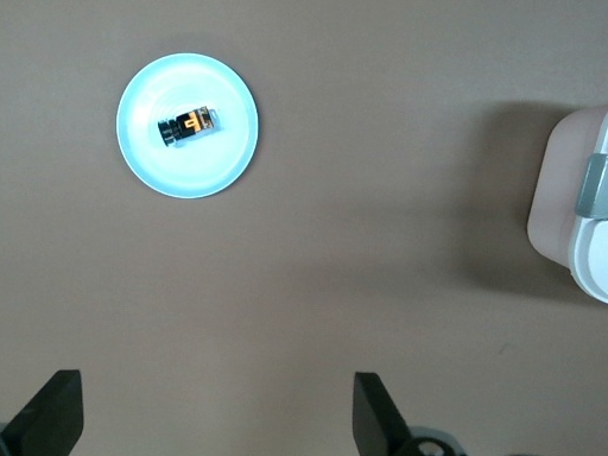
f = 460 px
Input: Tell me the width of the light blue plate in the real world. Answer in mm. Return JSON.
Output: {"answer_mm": 185}
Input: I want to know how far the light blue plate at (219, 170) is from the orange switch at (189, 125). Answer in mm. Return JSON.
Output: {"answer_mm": 74}
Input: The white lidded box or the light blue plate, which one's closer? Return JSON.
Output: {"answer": "white lidded box"}
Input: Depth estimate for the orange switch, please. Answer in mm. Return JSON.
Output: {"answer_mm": 575}
